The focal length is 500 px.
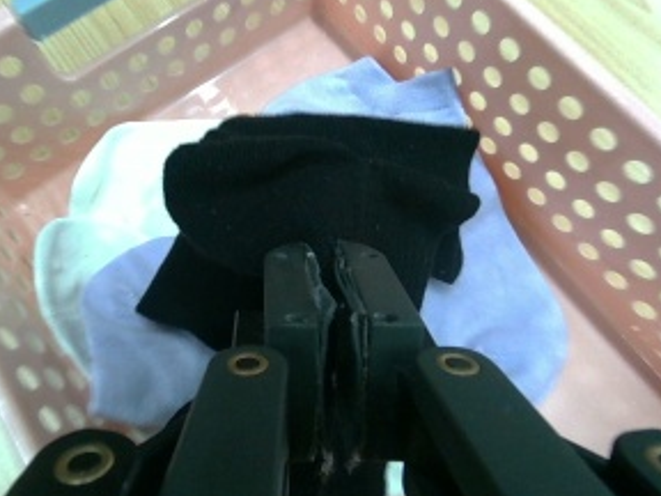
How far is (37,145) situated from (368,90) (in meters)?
0.157

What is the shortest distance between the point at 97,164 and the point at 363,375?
0.647ft

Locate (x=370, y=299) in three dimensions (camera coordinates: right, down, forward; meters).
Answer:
(0.007, 0.009, 0.087)

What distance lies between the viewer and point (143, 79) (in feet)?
0.752

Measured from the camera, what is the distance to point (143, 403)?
0.179m

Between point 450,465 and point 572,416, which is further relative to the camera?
point 572,416

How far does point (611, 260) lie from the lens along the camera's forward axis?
0.207m

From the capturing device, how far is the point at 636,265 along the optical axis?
19.9 cm

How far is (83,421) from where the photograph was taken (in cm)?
16.1

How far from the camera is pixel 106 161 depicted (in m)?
0.231

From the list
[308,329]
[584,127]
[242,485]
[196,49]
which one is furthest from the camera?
[196,49]

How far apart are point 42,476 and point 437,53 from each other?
0.699 feet

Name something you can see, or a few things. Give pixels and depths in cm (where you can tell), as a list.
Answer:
- basket (618,152): 17.7 cm
- black sock (320,187)
- pale blue sock (503,290): 22.4 cm

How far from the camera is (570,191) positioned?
0.204 m

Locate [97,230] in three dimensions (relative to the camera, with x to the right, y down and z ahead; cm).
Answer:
(-10.7, -0.8, 21.9)

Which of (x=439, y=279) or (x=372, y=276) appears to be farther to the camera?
(x=439, y=279)

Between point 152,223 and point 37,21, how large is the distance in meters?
0.093

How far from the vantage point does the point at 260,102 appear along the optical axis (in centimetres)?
25.4
